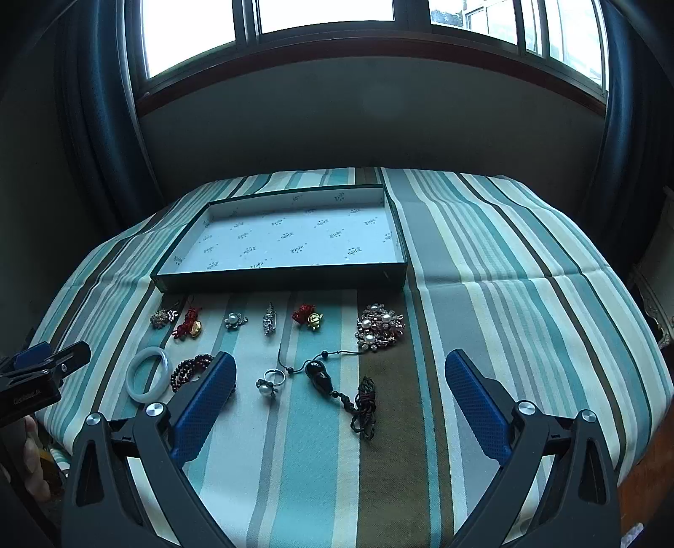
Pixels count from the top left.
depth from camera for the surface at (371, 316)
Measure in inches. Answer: 9.7 inches
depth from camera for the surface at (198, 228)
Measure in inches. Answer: 15.8 inches
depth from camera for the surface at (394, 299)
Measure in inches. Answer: 10.6 inches
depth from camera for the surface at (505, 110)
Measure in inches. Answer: 24.2 inches
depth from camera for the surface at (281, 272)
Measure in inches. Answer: 10.6 inches
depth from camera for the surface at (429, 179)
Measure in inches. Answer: 21.6 inches
